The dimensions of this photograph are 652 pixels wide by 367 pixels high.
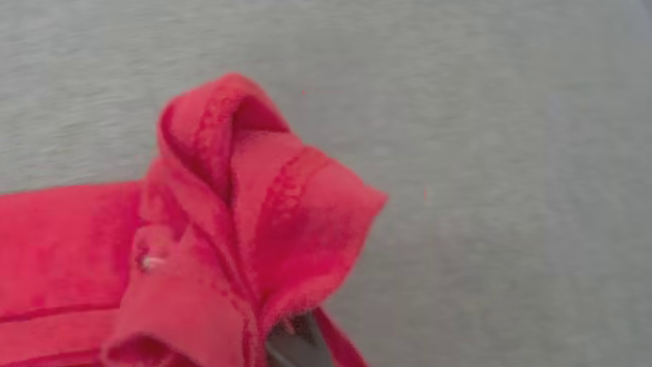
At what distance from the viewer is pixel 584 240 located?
20.9cm

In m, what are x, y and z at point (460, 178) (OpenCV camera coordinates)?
(0.054, -0.002, 0.208)

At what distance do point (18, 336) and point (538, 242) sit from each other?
19.6cm

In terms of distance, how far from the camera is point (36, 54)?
197mm

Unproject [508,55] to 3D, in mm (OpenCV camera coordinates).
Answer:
(80, -58, 230)

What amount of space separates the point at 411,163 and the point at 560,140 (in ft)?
0.22

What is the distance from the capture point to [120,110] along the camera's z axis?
0.631 feet

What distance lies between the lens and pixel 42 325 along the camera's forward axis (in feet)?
0.46

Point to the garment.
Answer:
(241,231)

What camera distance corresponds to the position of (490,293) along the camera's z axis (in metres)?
0.20

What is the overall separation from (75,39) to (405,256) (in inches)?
6.86

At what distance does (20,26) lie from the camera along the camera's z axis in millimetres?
201

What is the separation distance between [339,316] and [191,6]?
0.15 meters

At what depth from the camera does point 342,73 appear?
0.700 ft

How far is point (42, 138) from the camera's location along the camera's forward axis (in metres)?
0.18
